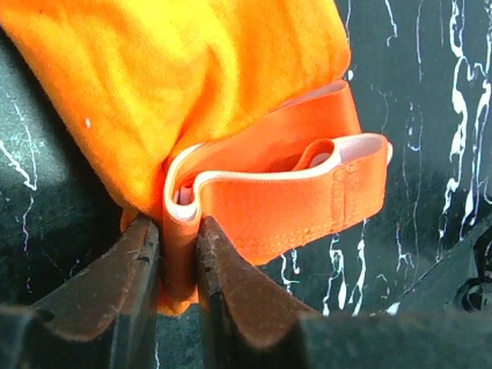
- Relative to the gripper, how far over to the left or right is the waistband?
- About 30 millimetres right.
